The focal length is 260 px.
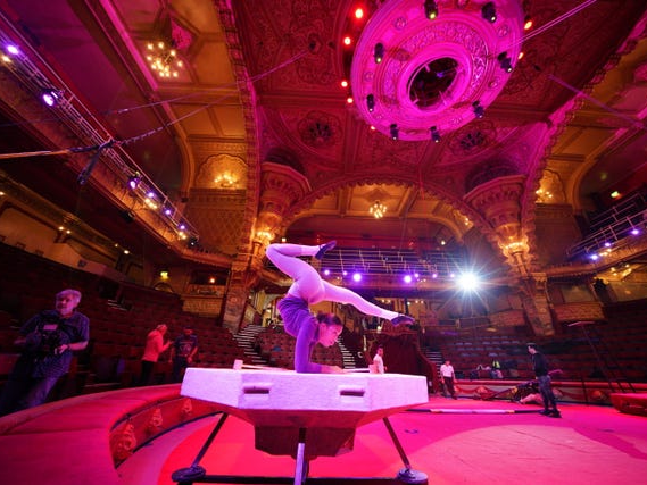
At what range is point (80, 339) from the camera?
2.46 m

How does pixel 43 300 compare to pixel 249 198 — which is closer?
pixel 43 300

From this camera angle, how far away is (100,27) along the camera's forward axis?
845 centimetres

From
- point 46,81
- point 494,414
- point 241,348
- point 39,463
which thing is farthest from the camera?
point 241,348

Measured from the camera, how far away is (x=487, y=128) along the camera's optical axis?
10.2m

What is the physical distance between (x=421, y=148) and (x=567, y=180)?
919 centimetres

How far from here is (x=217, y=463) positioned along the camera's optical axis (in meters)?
1.83

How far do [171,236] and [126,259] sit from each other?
15.1ft

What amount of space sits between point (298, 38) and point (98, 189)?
7423 millimetres

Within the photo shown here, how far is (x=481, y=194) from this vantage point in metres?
11.3

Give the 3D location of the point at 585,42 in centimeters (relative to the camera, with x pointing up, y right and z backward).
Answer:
(590, 774, -724)

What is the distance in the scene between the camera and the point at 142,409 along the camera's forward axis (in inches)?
95.8

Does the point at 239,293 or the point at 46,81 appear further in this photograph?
the point at 239,293

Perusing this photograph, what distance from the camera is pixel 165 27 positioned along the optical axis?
8800 millimetres

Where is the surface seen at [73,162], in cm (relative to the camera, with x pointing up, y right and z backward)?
(207, -646, -707)

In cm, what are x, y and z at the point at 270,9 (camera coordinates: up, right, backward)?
(627, -140, -704)

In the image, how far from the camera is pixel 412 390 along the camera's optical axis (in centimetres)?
102

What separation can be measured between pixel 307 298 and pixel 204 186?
13791mm

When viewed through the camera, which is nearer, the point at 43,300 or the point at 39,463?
the point at 39,463

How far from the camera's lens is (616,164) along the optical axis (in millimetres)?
12160

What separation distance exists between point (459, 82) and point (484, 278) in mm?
10086

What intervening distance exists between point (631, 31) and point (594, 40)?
0.75 metres

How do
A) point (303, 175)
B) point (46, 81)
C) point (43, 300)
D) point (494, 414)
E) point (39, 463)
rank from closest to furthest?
point (39, 463)
point (494, 414)
point (43, 300)
point (46, 81)
point (303, 175)
